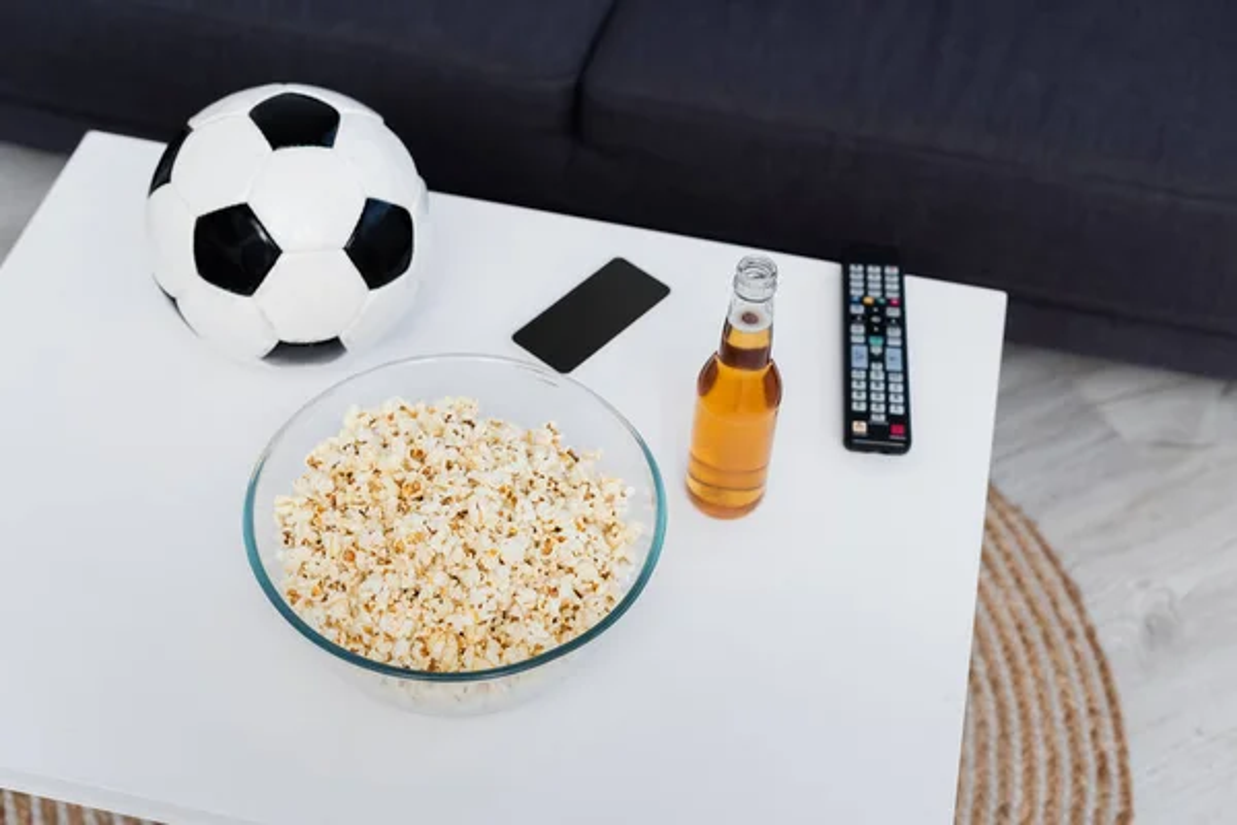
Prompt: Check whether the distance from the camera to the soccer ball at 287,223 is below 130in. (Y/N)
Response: Y

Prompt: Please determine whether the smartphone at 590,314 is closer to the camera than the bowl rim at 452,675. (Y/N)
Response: N

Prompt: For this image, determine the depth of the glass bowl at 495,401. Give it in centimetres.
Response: About 158.8cm.

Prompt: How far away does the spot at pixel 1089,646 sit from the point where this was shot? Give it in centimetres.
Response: That's 191.3cm.

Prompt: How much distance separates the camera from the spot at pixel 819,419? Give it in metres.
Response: Estimated at 1.611m.

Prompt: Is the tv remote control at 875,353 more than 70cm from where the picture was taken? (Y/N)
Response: Y

